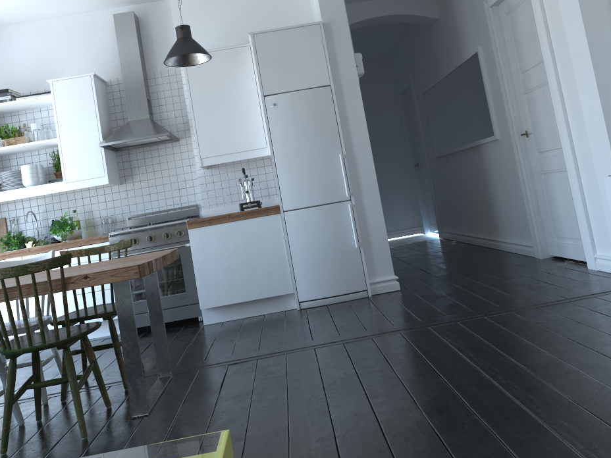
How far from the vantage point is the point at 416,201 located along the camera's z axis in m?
9.77

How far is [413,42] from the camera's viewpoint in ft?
26.2

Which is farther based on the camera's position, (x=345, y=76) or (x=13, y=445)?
(x=345, y=76)

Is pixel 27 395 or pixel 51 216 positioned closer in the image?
pixel 27 395

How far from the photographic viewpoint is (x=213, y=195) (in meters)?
5.53

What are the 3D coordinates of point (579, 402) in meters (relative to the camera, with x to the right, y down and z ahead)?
(0.98, 0.61, 2.19)

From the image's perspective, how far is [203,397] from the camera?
301 cm

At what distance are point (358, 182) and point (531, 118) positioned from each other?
1640mm

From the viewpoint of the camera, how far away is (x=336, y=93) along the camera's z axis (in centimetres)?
492

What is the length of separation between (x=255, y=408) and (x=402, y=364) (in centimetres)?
77

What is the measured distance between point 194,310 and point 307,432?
2.87m

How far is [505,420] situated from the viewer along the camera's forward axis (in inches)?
84.6

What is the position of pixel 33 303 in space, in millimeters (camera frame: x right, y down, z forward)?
(-2370, 636, 5148)

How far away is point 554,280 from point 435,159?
4.05 meters

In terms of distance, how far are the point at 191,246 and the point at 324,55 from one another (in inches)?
77.4

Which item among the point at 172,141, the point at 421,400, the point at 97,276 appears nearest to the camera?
the point at 421,400

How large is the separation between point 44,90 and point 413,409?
4.82 meters

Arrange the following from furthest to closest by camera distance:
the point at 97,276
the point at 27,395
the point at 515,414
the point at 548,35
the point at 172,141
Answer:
the point at 172,141 → the point at 548,35 → the point at 27,395 → the point at 97,276 → the point at 515,414

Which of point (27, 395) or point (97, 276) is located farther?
point (27, 395)

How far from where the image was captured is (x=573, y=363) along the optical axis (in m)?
2.58

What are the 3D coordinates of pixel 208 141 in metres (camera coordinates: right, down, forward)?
(-0.87, -0.79, 5.13)

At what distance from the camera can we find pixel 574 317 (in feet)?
10.7

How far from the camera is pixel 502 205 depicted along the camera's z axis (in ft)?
19.8
